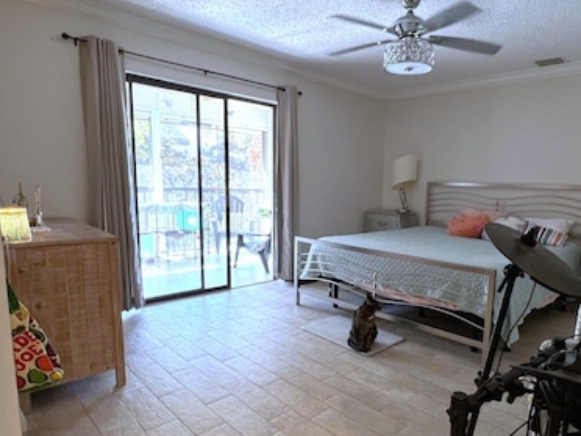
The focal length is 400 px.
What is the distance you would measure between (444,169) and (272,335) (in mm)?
3210

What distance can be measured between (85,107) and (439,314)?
3.41 m

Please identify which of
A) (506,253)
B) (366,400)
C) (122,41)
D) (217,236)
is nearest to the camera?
(506,253)

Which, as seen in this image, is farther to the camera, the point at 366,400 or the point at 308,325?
the point at 308,325

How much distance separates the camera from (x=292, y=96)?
4.71 meters

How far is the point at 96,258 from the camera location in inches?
95.6

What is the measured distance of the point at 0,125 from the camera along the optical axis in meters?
3.38

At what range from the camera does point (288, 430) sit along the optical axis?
1984mm

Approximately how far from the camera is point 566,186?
382cm

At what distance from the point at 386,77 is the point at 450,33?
156 cm

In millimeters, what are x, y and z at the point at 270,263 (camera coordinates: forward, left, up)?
(5134, 184, -584)

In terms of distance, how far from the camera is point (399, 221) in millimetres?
5113

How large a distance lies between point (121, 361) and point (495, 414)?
7.10 feet

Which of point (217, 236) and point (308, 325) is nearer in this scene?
point (308, 325)

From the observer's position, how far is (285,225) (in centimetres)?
475

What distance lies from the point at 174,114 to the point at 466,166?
336cm

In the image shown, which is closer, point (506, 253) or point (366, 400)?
point (506, 253)

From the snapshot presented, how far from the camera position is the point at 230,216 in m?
4.69

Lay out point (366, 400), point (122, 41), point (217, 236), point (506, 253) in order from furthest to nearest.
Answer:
point (217, 236)
point (122, 41)
point (366, 400)
point (506, 253)

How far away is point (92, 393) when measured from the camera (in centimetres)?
249

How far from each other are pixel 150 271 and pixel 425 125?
387 cm

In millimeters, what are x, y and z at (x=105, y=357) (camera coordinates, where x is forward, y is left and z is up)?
(2503, 1016, -808)

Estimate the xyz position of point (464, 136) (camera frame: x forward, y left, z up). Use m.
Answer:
(4.78, -2.21, 1.01)
